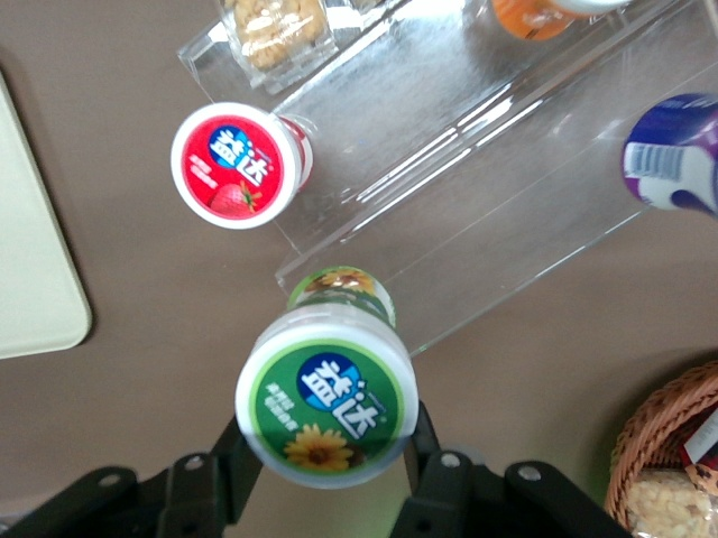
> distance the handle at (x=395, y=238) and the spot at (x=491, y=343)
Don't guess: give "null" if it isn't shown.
null
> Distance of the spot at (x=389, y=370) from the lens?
about 124 millimeters
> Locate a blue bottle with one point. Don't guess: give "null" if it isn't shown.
(x=674, y=150)
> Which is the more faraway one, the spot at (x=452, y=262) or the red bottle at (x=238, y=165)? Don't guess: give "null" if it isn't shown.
the spot at (x=452, y=262)
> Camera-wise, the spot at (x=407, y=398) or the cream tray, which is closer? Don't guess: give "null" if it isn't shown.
the spot at (x=407, y=398)
